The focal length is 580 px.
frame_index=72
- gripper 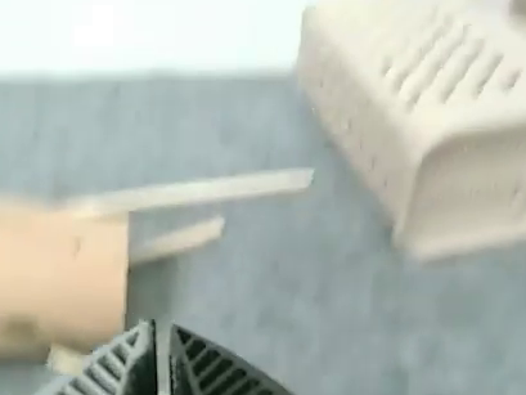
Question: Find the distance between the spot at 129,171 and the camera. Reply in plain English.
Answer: I'd say 0.355 m.

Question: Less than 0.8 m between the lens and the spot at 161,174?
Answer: yes

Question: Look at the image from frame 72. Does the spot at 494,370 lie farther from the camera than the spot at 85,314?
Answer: yes

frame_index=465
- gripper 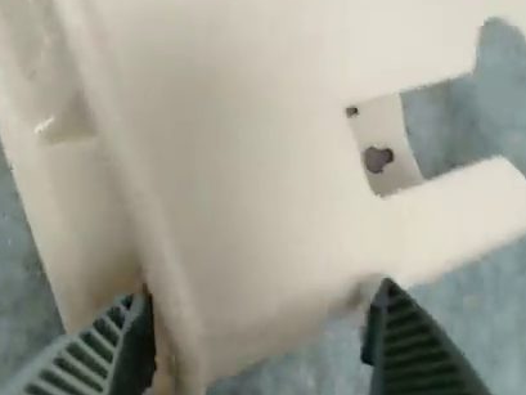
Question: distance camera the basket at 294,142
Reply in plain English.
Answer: 0.130 m.

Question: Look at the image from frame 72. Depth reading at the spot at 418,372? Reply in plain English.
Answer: Estimated at 0.248 m.

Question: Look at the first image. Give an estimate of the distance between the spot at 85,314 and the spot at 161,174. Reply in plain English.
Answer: Best guess: 0.148 m.

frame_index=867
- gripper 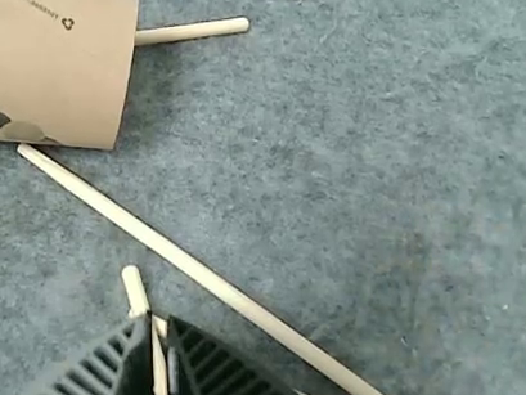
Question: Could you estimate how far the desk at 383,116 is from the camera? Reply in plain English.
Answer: 0.190 m or so.

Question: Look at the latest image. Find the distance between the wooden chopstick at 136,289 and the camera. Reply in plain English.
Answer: The wooden chopstick at 136,289 sits about 0.151 m away.

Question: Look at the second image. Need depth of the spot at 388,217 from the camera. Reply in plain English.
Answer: The spot at 388,217 sits about 0.141 m away.

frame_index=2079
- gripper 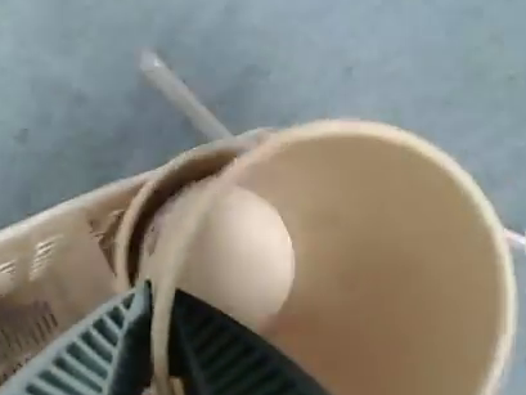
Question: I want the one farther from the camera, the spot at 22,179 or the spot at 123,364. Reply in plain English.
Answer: The spot at 22,179, by depth.

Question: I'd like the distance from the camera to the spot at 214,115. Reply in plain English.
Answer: The depth is 0.312 m.

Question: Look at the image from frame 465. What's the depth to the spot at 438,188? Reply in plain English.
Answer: 0.152 m.

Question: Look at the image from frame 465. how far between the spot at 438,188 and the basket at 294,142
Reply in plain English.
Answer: ~0.045 m

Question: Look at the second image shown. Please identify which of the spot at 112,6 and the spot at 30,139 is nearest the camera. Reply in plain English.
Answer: The spot at 112,6 is nearer.

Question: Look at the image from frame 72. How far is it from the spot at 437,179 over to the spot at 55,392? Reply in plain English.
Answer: I get 0.234 m.

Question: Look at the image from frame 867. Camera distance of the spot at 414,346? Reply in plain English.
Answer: I'd estimate 0.166 m.

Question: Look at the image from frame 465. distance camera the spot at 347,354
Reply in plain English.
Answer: It's 0.182 m away.

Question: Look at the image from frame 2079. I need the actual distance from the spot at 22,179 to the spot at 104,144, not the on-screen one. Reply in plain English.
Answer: Best guess: 0.043 m.

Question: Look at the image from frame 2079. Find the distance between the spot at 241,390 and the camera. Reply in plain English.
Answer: Estimated at 0.097 m.

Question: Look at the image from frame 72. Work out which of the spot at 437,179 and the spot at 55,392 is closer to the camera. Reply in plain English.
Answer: The spot at 55,392 is in front.

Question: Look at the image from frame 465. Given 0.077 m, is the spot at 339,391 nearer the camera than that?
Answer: no

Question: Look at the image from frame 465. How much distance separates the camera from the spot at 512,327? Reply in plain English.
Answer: Roughly 0.219 m from the viewpoint.

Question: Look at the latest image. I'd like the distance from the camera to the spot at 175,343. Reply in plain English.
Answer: Close to 0.115 m.

